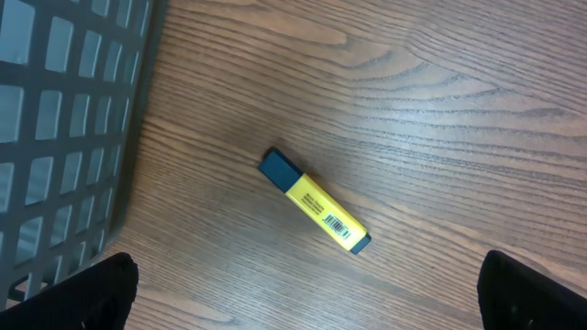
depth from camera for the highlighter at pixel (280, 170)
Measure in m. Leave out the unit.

0.251

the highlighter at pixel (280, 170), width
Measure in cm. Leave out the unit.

2.4

